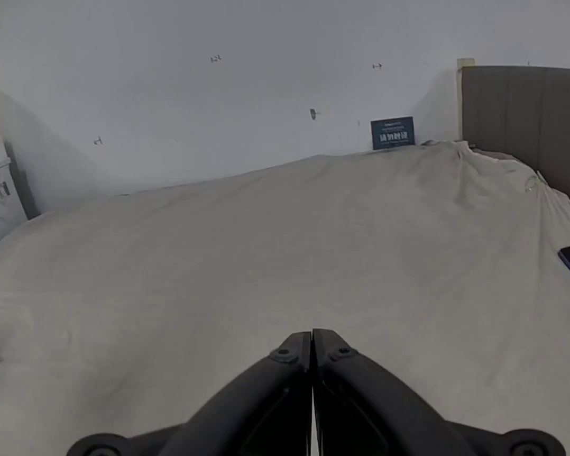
Prompt: What depth would a depth sensor at the camera report for the point at (310, 108)?
Response: 108.7 centimeters.

Prompt: how far the point at (191, 188) from the point at (443, 95)
Response: 105.6 centimeters.

Prompt: Measured from the camera, is the point at (314, 229) farther than the point at (409, 39)?
Response: No.

